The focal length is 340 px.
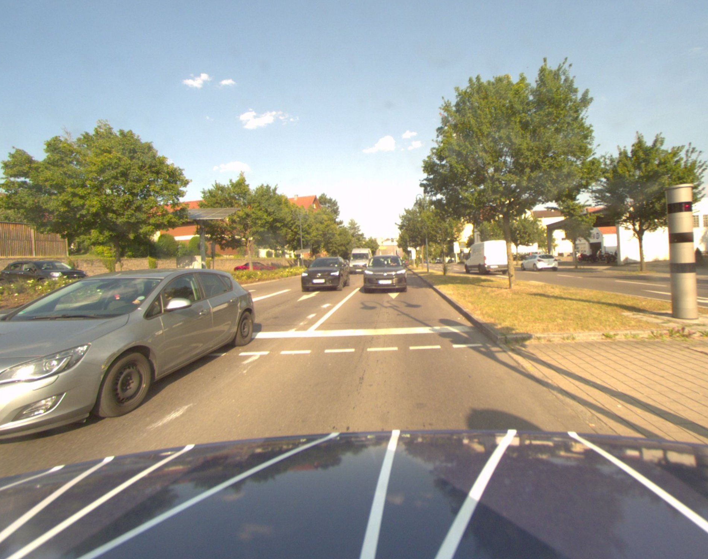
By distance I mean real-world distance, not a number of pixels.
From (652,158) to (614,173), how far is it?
104 inches

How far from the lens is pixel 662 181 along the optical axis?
1882 centimetres

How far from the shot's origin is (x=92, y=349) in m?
3.70

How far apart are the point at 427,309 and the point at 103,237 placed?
50.6ft

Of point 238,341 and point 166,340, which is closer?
point 166,340

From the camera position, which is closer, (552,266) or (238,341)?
(238,341)

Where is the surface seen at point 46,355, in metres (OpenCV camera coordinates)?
(-2.76, 0.68, 3.57)

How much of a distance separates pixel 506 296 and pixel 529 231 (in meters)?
31.2

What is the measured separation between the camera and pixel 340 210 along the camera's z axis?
77616 millimetres

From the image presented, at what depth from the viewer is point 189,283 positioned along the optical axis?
5.43 metres

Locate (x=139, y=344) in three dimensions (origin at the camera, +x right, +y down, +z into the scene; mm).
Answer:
(-2285, 697, 4117)

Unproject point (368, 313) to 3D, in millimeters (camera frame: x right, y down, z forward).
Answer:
(498, 982, 10030)

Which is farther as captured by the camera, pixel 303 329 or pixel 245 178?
pixel 245 178

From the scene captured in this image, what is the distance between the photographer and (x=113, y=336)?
3987 millimetres

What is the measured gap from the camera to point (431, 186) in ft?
40.8

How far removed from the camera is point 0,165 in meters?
15.5

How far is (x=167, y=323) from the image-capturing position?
4602 mm

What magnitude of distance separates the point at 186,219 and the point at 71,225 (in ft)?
15.8

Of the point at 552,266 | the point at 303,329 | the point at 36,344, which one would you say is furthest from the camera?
the point at 552,266

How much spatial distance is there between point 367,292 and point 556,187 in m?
8.08

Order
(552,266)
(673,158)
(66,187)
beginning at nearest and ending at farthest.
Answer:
(66,187)
(673,158)
(552,266)

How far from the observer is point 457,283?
17349 millimetres

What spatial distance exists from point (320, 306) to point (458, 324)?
5.30 metres
